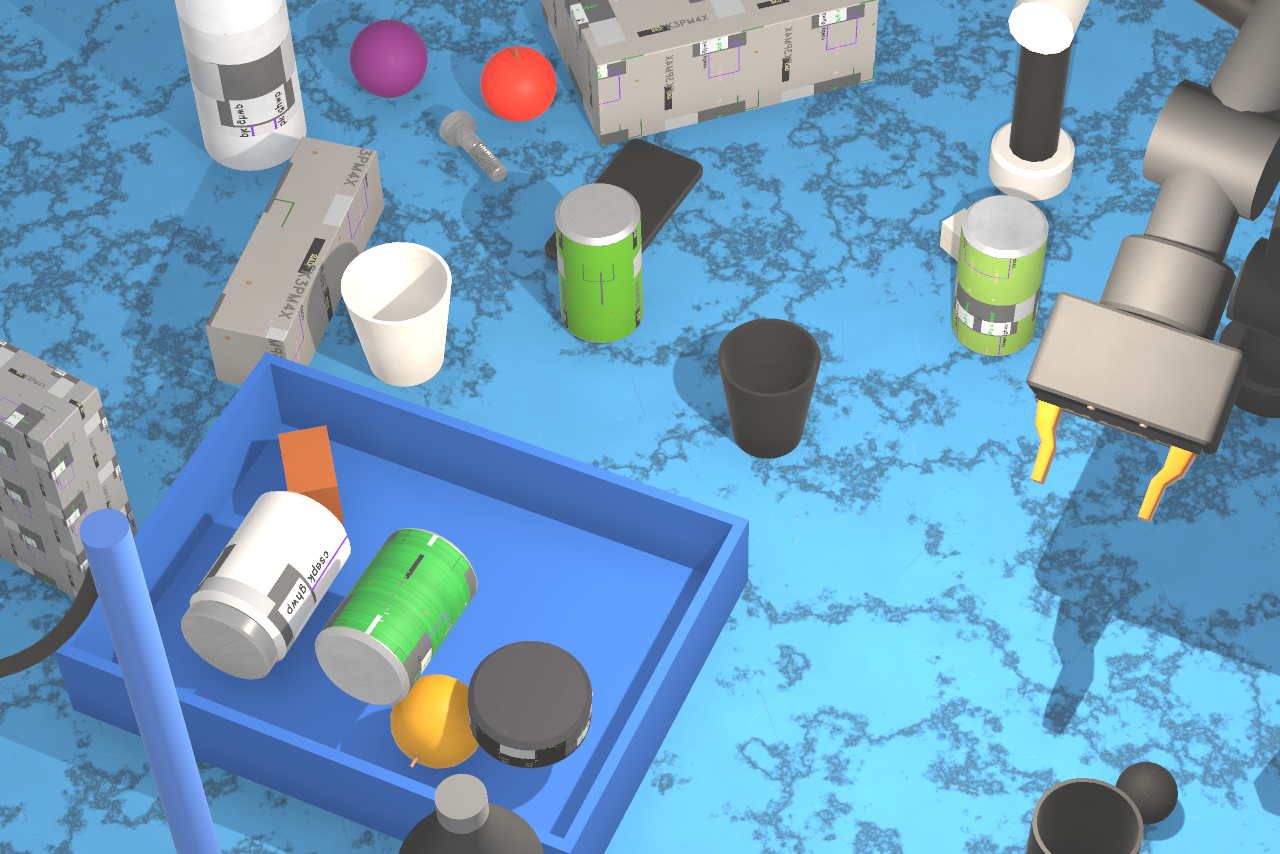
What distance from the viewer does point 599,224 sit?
6.796ft

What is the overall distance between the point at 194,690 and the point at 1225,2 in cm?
91.6

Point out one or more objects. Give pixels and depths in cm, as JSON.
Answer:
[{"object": "block", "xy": [311, 467], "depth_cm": 202.1}, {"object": "cup", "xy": [399, 310], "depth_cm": 215.2}]

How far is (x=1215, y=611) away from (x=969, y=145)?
1.652ft

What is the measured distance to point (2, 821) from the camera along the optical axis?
1.89 metres

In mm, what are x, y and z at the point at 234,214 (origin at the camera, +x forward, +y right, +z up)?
(2255, -338, 177)

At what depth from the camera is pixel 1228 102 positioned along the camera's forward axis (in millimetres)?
1678

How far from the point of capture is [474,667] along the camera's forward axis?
6.431ft

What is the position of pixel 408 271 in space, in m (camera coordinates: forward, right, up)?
(2.125, -0.182, 0.122)

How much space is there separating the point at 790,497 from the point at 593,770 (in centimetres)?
28.3

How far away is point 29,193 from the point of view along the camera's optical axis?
2275 millimetres

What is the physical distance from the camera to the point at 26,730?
1938 millimetres

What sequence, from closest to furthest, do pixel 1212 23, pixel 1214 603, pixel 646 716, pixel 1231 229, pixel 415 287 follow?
pixel 1231 229, pixel 646 716, pixel 1214 603, pixel 415 287, pixel 1212 23

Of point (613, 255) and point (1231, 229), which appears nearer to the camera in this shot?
point (1231, 229)

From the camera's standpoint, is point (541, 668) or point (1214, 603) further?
point (1214, 603)

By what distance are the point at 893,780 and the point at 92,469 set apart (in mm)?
608

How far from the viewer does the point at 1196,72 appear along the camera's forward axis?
2.34 metres

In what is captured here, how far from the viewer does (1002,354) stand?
213.3 cm
